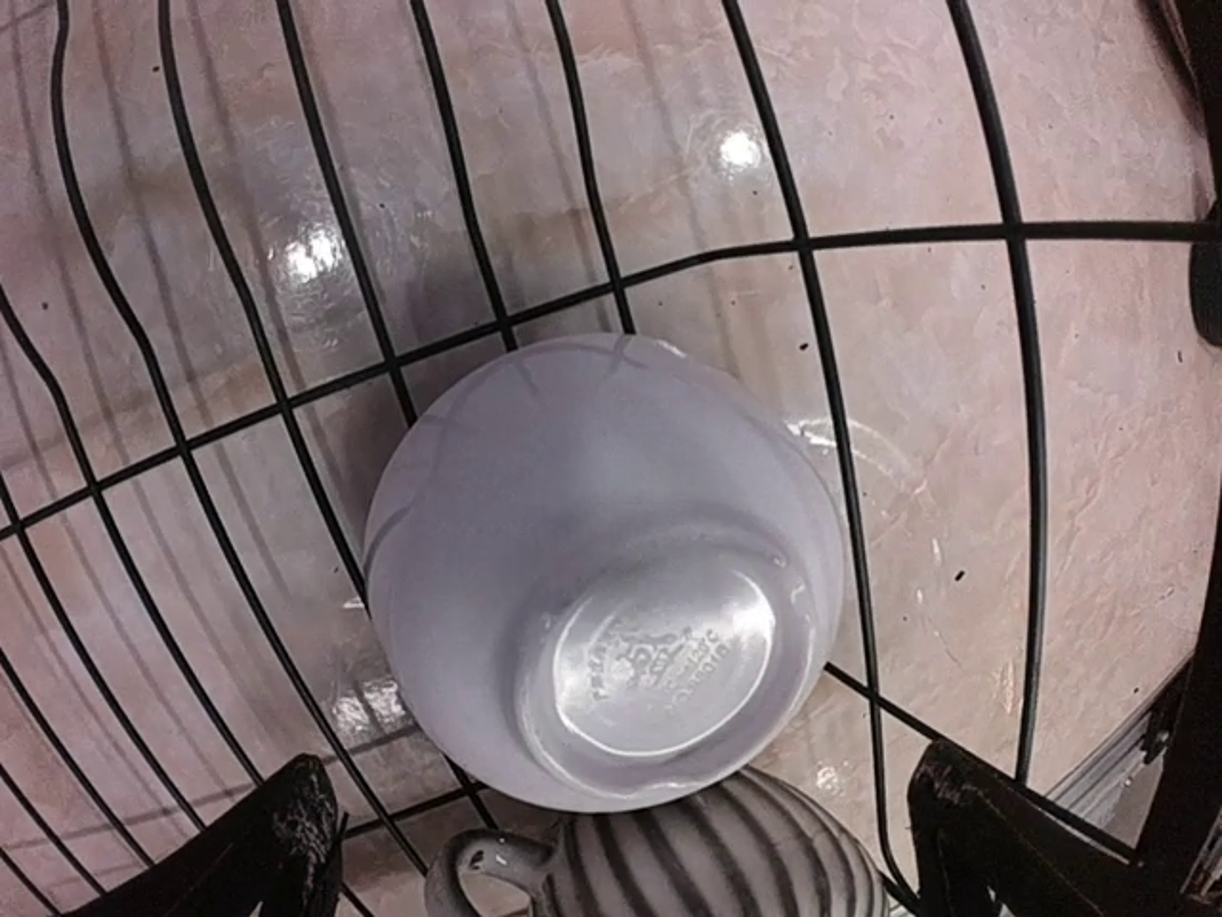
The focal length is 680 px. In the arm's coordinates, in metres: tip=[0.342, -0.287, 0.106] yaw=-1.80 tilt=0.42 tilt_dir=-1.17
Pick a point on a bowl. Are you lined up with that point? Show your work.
Bowl: pixel (602, 574)
Spot straight below the gripper: (581, 726)
Error right in the image ≈ 0.004 m
Error up in the image ≈ 0.030 m
Image right, in the arm's axes = (cos(yaw), sin(yaw)) = (cos(-1.80), sin(-1.80)) = (-0.227, -0.974)
Image up, in the arm's axes = (-sin(yaw), cos(yaw)) = (0.974, -0.227)
Move = error right × image right + error up × image up = 0.004 × (-0.227, -0.974) + 0.030 × (0.974, -0.227) = (0.028, -0.011) m
New position = tip + move = (0.342, -0.287) + (0.028, -0.011) = (0.370, -0.298) m
Length of the move = √(0.028² + (-0.011)²) = 0.030 m
Lined up (within 0.02 m)? 0.030 ≥ 0.02, so no
